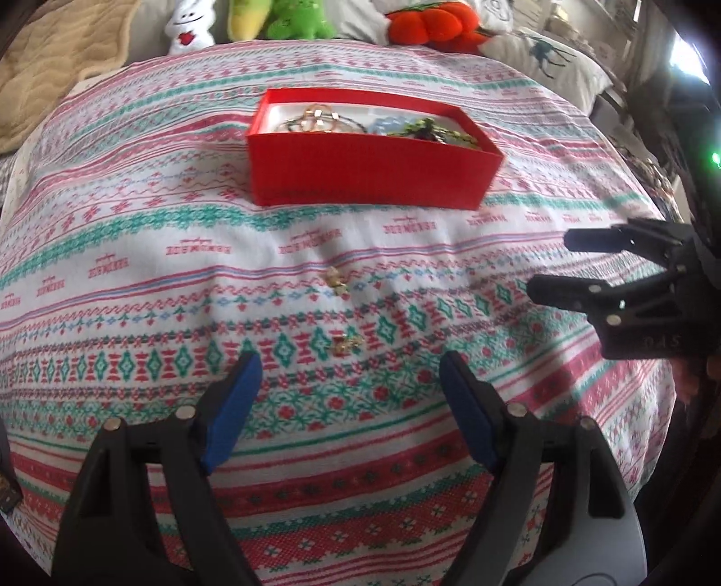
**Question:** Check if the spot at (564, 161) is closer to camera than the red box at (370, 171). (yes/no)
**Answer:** no

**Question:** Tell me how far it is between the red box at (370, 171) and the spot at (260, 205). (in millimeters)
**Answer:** 79 mm

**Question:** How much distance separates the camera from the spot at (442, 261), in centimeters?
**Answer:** 17.3 cm

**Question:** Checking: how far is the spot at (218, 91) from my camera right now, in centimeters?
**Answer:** 24.9 cm

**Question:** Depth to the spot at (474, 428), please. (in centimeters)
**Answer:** 7.3 cm

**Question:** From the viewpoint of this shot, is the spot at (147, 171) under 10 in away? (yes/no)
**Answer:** yes

